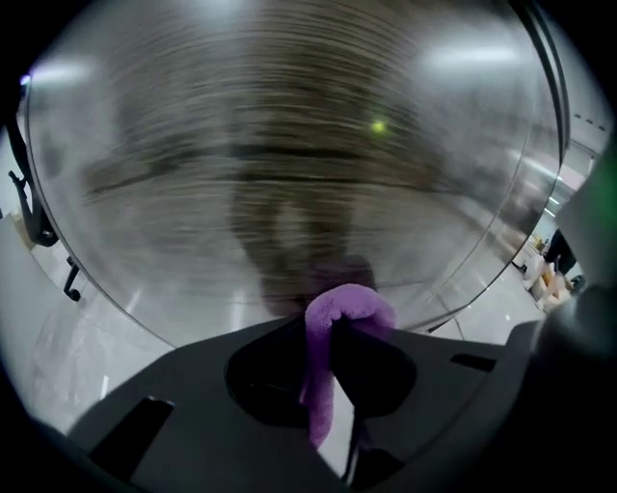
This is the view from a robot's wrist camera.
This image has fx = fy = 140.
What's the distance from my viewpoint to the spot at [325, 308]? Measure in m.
Close to 0.088 m.

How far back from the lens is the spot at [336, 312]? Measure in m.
Somewhere near 0.088 m.

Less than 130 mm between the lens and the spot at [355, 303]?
Yep

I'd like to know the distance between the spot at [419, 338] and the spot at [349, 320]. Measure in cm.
~4.4 cm

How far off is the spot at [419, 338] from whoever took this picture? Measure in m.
Looks like 0.059 m.

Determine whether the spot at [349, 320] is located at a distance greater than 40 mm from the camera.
Yep

